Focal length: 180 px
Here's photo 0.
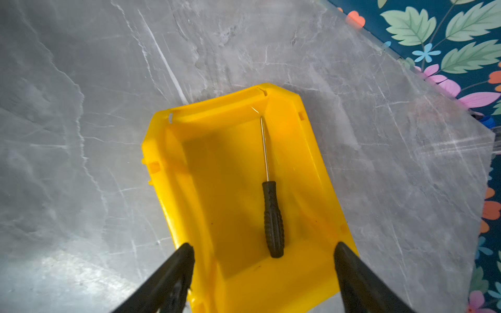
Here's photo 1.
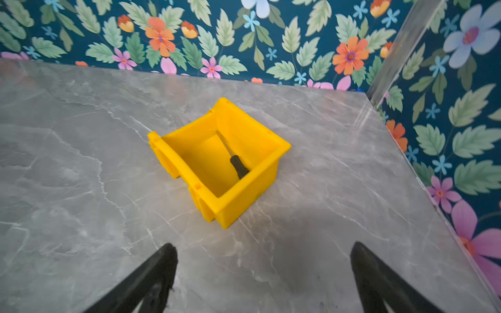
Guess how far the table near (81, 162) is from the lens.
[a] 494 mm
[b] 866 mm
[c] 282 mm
c
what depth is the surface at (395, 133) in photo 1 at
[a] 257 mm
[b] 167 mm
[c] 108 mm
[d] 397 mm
d
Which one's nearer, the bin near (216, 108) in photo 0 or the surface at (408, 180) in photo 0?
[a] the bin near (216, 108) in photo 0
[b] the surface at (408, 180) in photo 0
a
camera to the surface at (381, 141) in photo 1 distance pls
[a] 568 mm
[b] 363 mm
b
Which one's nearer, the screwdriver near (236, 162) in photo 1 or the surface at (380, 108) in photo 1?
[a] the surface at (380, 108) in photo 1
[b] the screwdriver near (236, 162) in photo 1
b
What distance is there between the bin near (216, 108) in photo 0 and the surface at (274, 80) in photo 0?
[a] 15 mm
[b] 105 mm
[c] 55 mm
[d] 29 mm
b
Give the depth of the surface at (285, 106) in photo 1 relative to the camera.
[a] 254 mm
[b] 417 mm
b
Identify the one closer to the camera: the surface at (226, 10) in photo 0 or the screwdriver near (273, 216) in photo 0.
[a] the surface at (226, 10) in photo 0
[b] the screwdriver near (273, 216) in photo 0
b
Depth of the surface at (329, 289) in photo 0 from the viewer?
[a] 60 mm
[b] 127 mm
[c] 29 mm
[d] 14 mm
b
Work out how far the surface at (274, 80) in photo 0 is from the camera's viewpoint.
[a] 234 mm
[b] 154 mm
a
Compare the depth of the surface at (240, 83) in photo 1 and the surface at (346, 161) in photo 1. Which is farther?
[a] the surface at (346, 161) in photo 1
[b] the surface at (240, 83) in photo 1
b
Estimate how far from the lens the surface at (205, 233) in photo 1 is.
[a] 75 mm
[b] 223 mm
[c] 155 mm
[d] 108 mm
b
